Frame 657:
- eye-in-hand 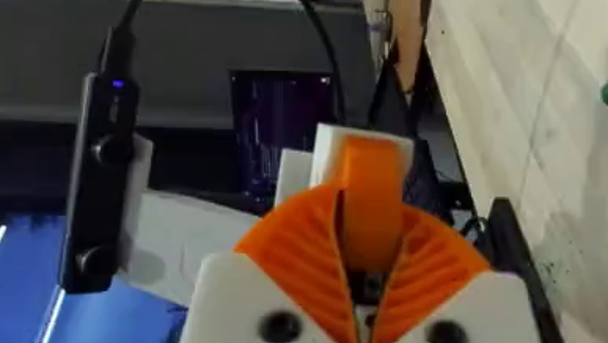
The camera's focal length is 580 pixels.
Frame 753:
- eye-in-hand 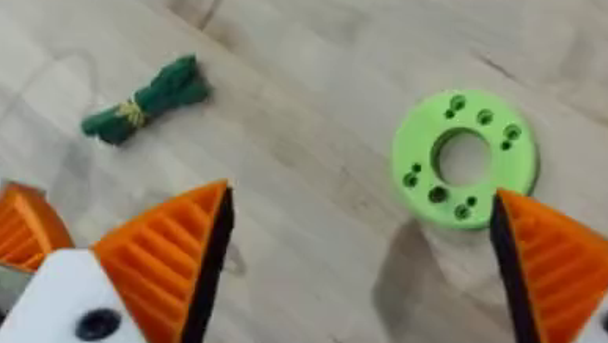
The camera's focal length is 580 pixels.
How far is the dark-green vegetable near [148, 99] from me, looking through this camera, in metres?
0.44 metres

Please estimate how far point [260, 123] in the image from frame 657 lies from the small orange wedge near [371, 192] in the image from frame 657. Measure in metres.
1.97 metres

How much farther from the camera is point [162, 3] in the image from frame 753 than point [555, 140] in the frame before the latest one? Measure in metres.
0.08 metres

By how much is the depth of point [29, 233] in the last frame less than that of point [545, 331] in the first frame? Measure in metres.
0.10 metres

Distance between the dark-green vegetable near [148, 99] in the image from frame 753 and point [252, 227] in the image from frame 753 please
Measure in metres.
0.13 metres

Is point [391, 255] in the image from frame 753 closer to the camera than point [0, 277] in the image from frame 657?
Yes

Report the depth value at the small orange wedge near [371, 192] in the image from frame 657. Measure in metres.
0.19 metres

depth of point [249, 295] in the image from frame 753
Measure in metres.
0.41 metres

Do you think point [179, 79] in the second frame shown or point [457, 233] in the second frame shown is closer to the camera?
Point [457, 233] in the second frame shown

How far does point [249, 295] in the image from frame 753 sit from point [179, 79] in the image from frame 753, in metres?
0.17 metres

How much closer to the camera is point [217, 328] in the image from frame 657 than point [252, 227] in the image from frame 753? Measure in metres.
0.27 metres

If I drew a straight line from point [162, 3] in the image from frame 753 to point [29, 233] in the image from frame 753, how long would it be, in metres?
0.25 metres

